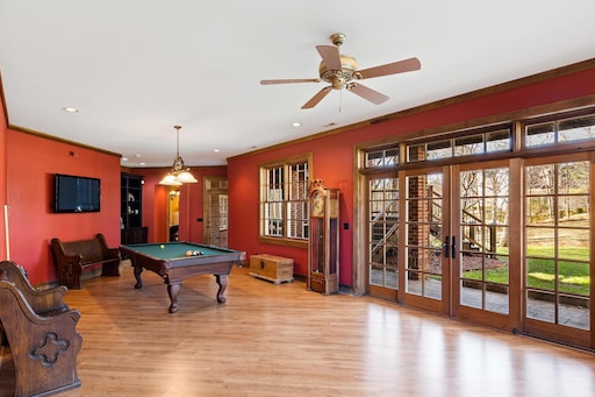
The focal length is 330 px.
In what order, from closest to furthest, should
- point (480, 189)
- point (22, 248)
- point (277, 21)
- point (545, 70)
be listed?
point (277, 21)
point (545, 70)
point (480, 189)
point (22, 248)

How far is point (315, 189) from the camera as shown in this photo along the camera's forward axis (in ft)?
18.7

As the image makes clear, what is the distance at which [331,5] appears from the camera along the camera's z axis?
86.4 inches

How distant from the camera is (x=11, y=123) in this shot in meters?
5.20

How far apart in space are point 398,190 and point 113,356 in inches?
159

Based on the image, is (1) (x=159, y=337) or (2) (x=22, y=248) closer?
(1) (x=159, y=337)

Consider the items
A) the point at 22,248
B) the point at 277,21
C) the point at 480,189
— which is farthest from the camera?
the point at 22,248

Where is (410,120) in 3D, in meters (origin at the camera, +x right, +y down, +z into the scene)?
(1.59, -1.09, 4.71)

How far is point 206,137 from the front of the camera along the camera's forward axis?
630cm

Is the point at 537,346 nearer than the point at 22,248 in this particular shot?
Yes

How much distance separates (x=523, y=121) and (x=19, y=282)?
5379 mm

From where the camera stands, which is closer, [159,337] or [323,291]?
[159,337]

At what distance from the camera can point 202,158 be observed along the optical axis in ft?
29.4

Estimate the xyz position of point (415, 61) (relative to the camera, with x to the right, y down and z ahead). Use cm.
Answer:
(79, -92, 223)

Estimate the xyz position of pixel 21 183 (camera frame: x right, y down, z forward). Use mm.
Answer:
(-4522, -249, 5451)

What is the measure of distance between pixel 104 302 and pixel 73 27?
13.2 feet

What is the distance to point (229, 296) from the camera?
17.7ft

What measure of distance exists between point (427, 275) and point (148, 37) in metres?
4.22

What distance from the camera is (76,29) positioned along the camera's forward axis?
8.04 ft

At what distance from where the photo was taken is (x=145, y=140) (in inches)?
251

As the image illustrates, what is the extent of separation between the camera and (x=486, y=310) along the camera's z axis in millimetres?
3965

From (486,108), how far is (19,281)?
521cm

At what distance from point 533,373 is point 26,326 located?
4103 millimetres
